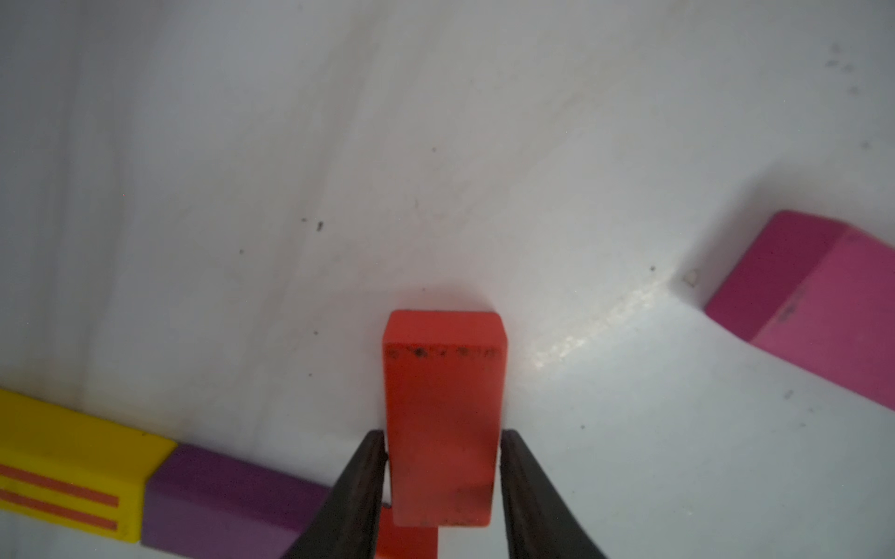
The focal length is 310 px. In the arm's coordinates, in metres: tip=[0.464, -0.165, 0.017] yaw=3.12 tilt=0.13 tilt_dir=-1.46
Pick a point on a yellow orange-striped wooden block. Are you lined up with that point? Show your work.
Yellow orange-striped wooden block: at (73, 464)
Spot straight below the gripper: (443, 449)
Offset right in the picture ≈ -0.106 m
Offset up in the picture ≈ 0.001 m
Picture right, in the arm's axes = (cos(yaw), sin(yaw)) = (cos(3.12), sin(3.12)) = (-1.000, 0.022)
Picture up, in the arm's axes = (-sin(yaw), cos(yaw)) = (-0.022, -1.000)
Move = offset right × picture right + offset up × picture up = -0.106 × (-1.000, 0.022) + 0.001 × (-0.022, -1.000) = (0.106, -0.003) m
New position = tip + move = (0.464, -0.165) + (0.106, -0.003) = (0.570, -0.168) m
Distance to move = √(0.106² + (-0.003)²) = 0.106 m
Lined up (within 0.02 m)? 0.106 ≥ 0.02, so no
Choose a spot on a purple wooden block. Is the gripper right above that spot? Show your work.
Purple wooden block: at (227, 499)
Spot straight below the gripper: (443, 449)
Offset right in the picture ≈ -0.066 m
Offset up in the picture ≈ -0.013 m
Picture right, in the arm's axes = (cos(yaw), sin(yaw)) = (cos(3.12), sin(3.12)) = (-1.000, 0.022)
Picture up, in the arm's axes = (-sin(yaw), cos(yaw)) = (-0.022, -1.000)
Move = offset right × picture right + offset up × picture up = -0.066 × (-1.000, 0.022) + (-0.013) × (-0.022, -1.000) = (0.066, 0.012) m
New position = tip + move = (0.464, -0.165) + (0.066, 0.012) = (0.530, -0.153) m
Distance to move = √(0.066² + 0.012²) = 0.067 m
Lined up (within 0.02 m)? 0.067 ≥ 0.02, so no
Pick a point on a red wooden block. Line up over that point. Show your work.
Red wooden block: at (444, 378)
Spot straight below the gripper: (443, 449)
Offset right in the picture ≈ 0.000 m
Offset up in the picture ≈ 0.031 m
Picture right, in the arm's axes = (cos(yaw), sin(yaw)) = (cos(3.12), sin(3.12)) = (-1.000, 0.022)
Picture up, in the arm's axes = (-sin(yaw), cos(yaw)) = (-0.022, -1.000)
Move = offset right × picture right + offset up × picture up = 0.000 × (-1.000, 0.022) + 0.031 × (-0.022, -1.000) = (-0.001, -0.031) m
New position = tip + move = (0.464, -0.165) + (-0.001, -0.031) = (0.463, -0.196) m
Distance to move = √((-0.001)² + (-0.031)²) = 0.031 m
Lined up to begin with (within 0.02 m)? 0.031 ≥ 0.02, so no
